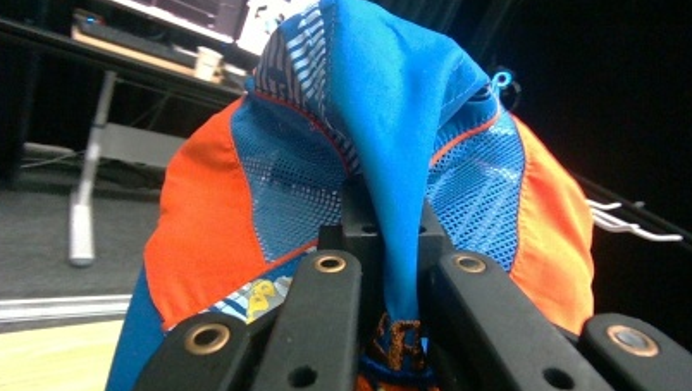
**Question:** Which one's further back, the pinched blue cloth seen at 391,159 or pixel 593,117?
**Answer:** pixel 593,117

**Question:** Can you tell how far pixel 400,136 is from the camera (metres)? A rough figure will do.
**Answer:** 0.1 meters

**Question:** What's the 3D distance pixel 104,93 to pixel 400,136 (metres)? A rough figure will do.
**Answer:** 1.6 meters

**Question:** Of pixel 104,93 and pixel 135,123, is the latter farther from the camera? (Y/N)
**Answer:** Y

**Question:** Could you estimate how far pixel 117,164 is from the camera (metres)? A rough figure will do.
**Answer:** 1.9 meters

**Question:** Depth of pixel 642,71 from the viewer (metres)? A rough figure will do.
**Answer:** 1.2 meters

**Question:** Not the pixel distance, the real one: how far is pixel 593,117 from the pinched blue cloth seen at 391,159 (metres)? A rough figure will do.
**Answer:** 1.5 meters

